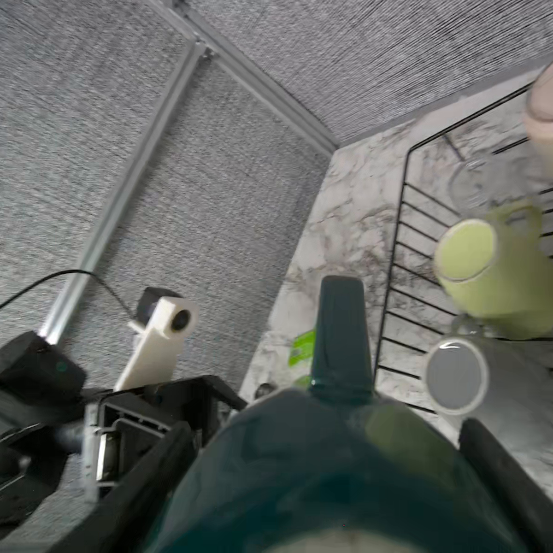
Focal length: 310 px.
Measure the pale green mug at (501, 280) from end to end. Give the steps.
True size ≈ 11.5 cm
Edge pixels: (478, 218), (524, 338)
Size in the image = √((524 − 478)² + (338 − 218)²) = 129 px
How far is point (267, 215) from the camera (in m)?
0.821
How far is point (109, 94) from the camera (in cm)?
61.7
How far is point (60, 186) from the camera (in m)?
0.587
